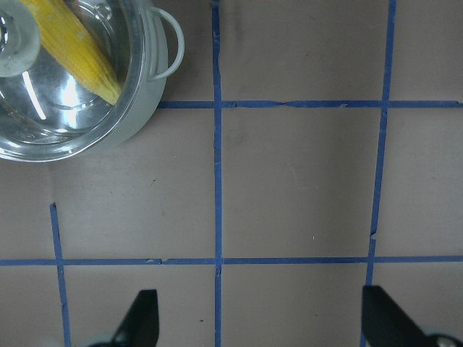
sideways alignment to the lid at <68, 83> (centimeters):
left by 22
EE vertical move in image to aim at the lid at <68, 83>:
up
gripper advance to level with the lid at <68, 83> (centimeters):
28
